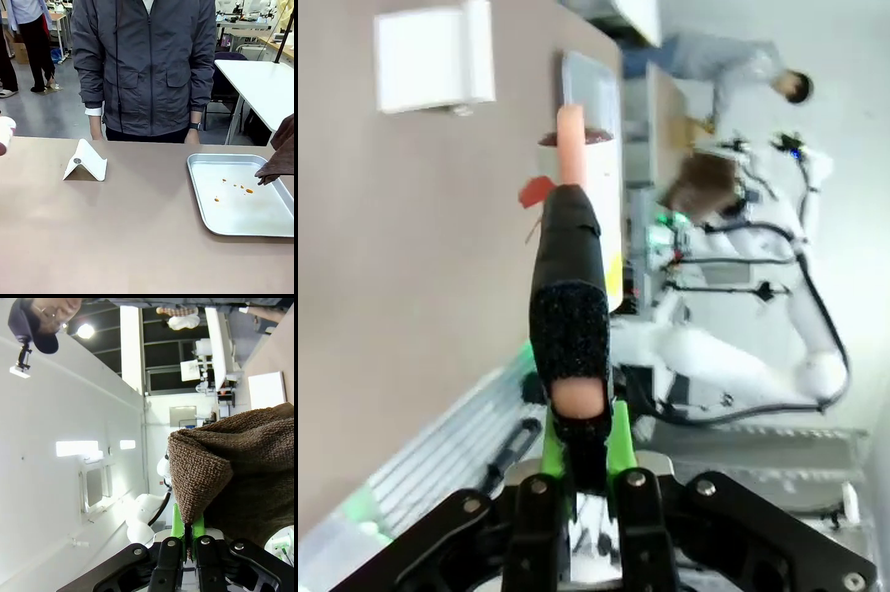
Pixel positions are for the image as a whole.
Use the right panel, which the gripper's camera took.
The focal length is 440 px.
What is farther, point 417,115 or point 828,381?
point 828,381

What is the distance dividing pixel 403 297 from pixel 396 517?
0.39 metres

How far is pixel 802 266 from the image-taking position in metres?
1.05

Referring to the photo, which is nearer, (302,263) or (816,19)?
(302,263)

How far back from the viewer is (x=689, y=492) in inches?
3.93

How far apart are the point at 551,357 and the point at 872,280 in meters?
4.23

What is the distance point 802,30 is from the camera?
10.385 feet

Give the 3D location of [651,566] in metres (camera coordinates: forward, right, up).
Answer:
(0.076, 0.012, -0.053)

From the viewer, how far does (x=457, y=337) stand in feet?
1.74

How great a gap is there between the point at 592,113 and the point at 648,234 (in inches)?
54.03

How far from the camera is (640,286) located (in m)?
2.29

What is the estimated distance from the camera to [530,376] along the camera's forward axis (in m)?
1.02

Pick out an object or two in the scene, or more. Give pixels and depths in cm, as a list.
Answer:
- table (329, 271): 34.0 cm

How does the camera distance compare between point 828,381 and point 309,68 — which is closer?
point 309,68

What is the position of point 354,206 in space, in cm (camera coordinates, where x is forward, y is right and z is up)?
(36.0, -21.7, 8.4)

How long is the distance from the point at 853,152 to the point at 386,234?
4.00 meters

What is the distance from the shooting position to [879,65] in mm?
2992

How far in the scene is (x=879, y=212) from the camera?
10.942 feet
